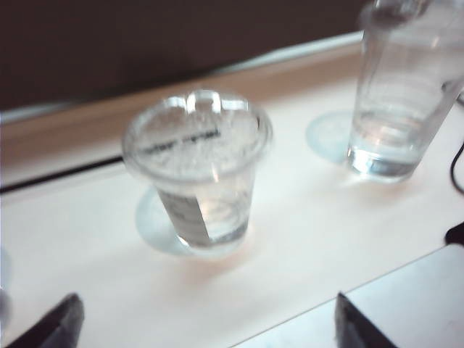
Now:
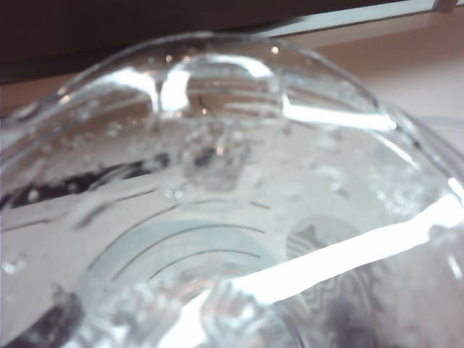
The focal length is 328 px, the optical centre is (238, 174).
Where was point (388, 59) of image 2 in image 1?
[326, 76]
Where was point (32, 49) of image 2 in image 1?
[100, 83]
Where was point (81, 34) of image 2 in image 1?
[129, 72]
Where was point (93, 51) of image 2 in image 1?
[136, 82]
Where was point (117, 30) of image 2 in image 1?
[151, 68]
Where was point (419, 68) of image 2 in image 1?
[344, 81]
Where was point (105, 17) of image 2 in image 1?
[144, 61]
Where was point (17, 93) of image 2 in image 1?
[92, 110]
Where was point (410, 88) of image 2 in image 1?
[335, 94]
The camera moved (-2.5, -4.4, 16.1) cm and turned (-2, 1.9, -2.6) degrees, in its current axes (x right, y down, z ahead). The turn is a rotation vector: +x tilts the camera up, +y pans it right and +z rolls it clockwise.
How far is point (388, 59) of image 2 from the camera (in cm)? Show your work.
Match in image 1: (326, 76)
Lens distortion: small
Without the rotation = (326, 76) rotated by (2, -1.9, 2.6) degrees = (320, 68)
Parallax in x = 320 − 388 = -68 px
Pixels from centre = 320 − 238 = 82 px
Depth = (focal length × move right − pixels from centre × move ahead) / parallax = (328 × (-2.5) − 82 × 16.1) / (-68) = (-820 − 1320.2) / (-68) = -2140.2 / (-68) = 31.5 cm
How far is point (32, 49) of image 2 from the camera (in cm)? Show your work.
Match in image 1: (100, 83)
Lens distortion: small
Without the rotation = (100, 83) rotated by (2, -1.9, 2.6) degrees = (90, 63)
Parallax in x = 90 − 32 = 58 px
Pixels from centre = 90 − 238 = -148 px
Depth = (focal length × move right − pixels from centre × move ahead) / parallax = (328 × (-2.5) − (-148) × 16.1) / 58 = (-820 − (-2382.8)) / 58 = 1562.8 / 58 = 26.9 cm
